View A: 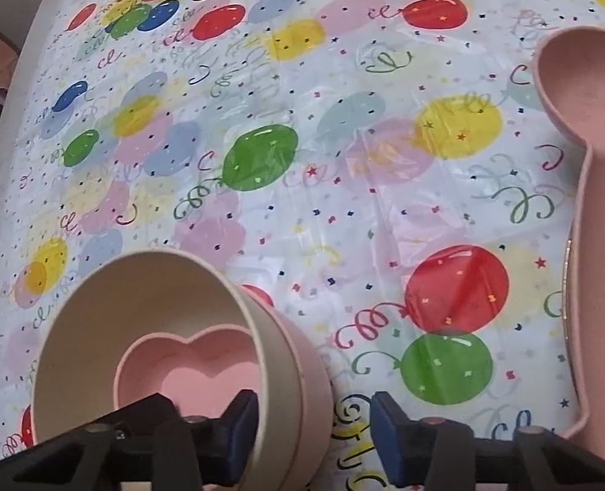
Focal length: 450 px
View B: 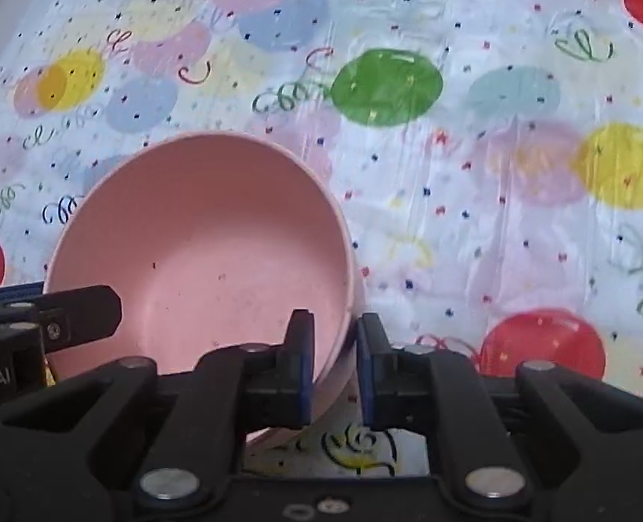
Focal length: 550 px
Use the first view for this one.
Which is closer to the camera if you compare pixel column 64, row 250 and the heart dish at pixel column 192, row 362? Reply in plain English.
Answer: The heart dish at pixel column 192, row 362, by the look of it.
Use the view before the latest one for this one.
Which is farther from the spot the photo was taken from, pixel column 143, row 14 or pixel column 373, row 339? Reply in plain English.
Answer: Pixel column 143, row 14 is the farther one.
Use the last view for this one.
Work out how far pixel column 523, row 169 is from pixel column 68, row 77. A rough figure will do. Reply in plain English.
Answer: About 27 cm, straight-line.
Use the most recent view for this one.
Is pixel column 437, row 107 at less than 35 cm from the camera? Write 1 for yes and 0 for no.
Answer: 1
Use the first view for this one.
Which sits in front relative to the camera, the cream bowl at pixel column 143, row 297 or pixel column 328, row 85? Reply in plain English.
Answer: The cream bowl at pixel column 143, row 297 is the nearer one.
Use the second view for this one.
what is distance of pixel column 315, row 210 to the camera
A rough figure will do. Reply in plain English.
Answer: I'd estimate 17 cm.
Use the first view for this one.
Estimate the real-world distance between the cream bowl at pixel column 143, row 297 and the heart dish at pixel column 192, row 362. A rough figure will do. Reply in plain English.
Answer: Straight line: 3 cm.
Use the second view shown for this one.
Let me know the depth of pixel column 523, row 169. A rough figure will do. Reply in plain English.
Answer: Close to 22 cm.
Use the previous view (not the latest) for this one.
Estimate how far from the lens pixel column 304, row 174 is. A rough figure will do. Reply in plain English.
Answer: Looks like 25 cm.
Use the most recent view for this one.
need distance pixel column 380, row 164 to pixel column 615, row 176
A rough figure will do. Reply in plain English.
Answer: 10 cm
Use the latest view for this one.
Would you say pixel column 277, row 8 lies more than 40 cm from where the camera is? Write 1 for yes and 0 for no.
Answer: 0
